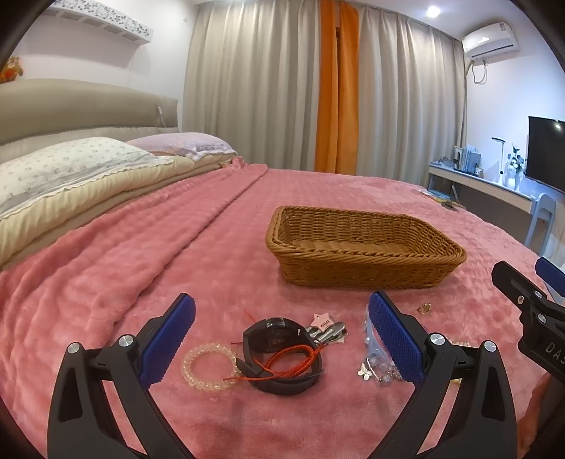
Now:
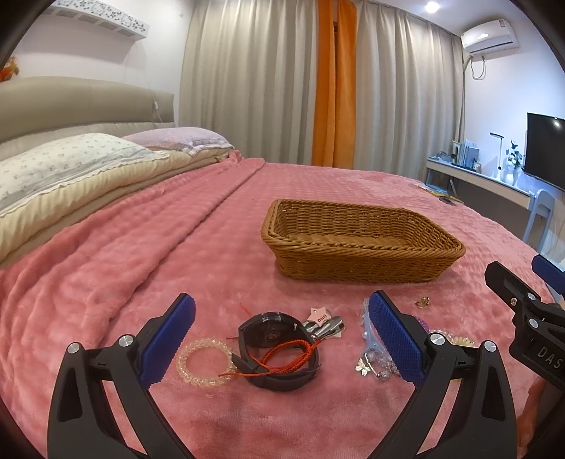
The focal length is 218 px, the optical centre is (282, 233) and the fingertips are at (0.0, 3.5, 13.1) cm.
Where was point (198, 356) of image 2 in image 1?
[203, 361]
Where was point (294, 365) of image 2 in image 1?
[297, 369]
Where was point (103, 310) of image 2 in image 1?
[108, 314]
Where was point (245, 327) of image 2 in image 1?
[250, 333]
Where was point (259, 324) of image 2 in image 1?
[263, 329]
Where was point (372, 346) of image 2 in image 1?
[374, 352]
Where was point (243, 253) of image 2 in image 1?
[247, 259]
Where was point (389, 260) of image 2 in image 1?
[391, 266]
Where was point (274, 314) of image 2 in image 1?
[278, 320]
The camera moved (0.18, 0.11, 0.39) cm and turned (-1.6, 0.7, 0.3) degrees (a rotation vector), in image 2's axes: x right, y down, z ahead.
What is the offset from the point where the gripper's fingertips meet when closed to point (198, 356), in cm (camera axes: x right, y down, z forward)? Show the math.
Match in image 1: (203, 361)
Lens distortion: too large to triangulate
Depth by eye: about 15.4 cm
Right of the camera: about -7.1 cm
Down from the camera: about 10.5 cm
From the fingertips = (right, down, depth) - fingertips = (-7.1, 10.5, 15.4) - (0.0, 3.5, 13.1) = (-7.1, 7.0, 2.3) cm
Between the fingers? no
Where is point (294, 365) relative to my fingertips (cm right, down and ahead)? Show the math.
Match in image 1: (297, 369)
Lens distortion: too large to triangulate
Depth by eye: about 13.9 cm
Right of the camera: about 0.9 cm
Down from the camera: about 9.7 cm
From the fingertips = (right, down, depth) - fingertips = (0.9, 9.7, 13.9) - (0.0, 3.5, 13.1) = (0.9, 6.2, 0.8) cm
Between the fingers? no
